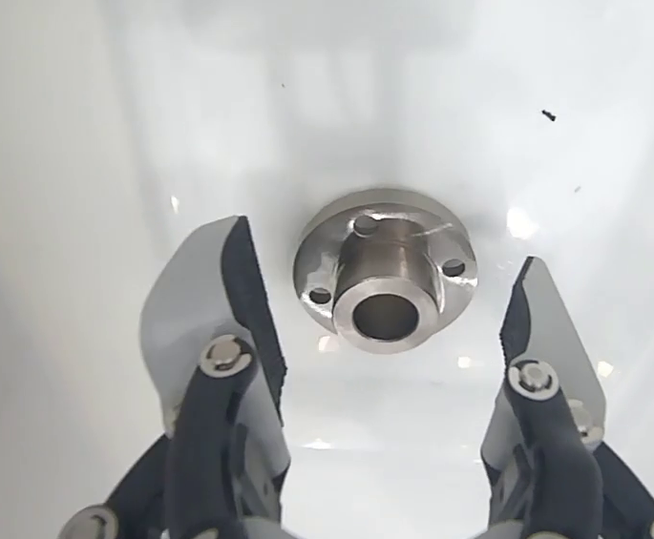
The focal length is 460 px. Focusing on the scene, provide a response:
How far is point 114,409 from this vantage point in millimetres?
205

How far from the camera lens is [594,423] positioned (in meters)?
0.081

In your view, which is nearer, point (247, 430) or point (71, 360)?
point (247, 430)

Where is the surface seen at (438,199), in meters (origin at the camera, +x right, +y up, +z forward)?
(0.032, 0.020, 0.130)

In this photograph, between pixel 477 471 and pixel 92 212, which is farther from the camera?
pixel 477 471

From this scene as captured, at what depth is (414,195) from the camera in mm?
129

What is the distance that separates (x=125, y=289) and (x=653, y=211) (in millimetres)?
173

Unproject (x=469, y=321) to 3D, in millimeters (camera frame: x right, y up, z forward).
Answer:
(50, -18, 158)

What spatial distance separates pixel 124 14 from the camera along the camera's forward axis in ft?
0.358

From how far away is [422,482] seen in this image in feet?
0.742

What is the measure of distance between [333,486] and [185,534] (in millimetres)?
184

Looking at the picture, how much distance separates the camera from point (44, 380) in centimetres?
18.8

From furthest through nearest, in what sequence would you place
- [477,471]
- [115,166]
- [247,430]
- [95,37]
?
[477,471], [115,166], [95,37], [247,430]

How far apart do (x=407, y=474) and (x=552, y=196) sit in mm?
158

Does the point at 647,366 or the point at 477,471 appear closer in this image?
the point at 647,366

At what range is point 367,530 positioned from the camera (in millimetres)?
260

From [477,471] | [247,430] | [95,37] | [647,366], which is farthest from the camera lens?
[477,471]

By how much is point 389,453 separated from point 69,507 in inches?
5.59

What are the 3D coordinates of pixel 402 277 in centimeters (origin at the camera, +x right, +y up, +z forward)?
(2.0, -0.2, 12.2)

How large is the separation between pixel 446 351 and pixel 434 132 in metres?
0.085

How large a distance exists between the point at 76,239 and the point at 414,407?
139mm

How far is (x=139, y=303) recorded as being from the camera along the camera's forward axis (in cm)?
16.5

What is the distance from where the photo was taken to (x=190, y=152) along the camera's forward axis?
0.129 meters
